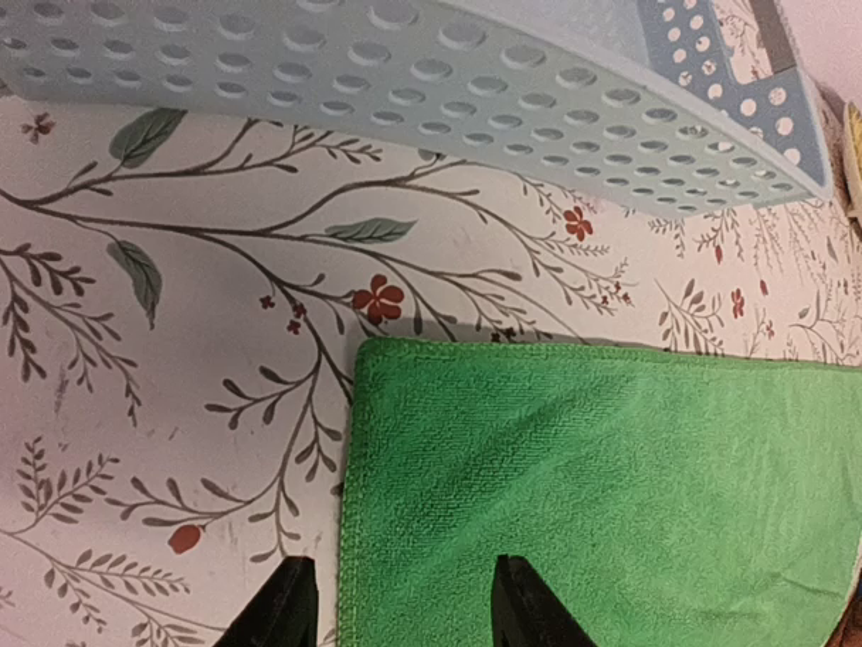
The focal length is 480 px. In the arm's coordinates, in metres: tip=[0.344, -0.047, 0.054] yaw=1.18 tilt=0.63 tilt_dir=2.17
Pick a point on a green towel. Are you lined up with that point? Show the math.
Green towel: at (678, 493)
Where the gripper would land if lowered vertically: (344, 514)
Gap right in the picture: about 0.161 m
Gap up in the picture: about -0.018 m (as if seen from straight overhead; perspective puts the point's pixel above the landing spot)
Picture right, in the arm's axes = (cos(yaw), sin(yaw)) = (cos(1.18), sin(1.18)) = (0.381, 0.925)
Picture up, in the arm's axes = (-sin(yaw), cos(yaw)) = (-0.925, 0.381)
Move = gap right * picture right + gap up * picture up = 0.161 * (0.381, 0.925) + (-0.018) * (-0.925, 0.381) = (0.078, 0.142) m
New position = tip + move = (0.344, -0.047) + (0.078, 0.142) = (0.422, 0.095) m
Distance to move = sqrt(0.078^2 + 0.142^2) = 0.162 m
Lined up (within 0.02 m)? 0.162 >= 0.02, so no
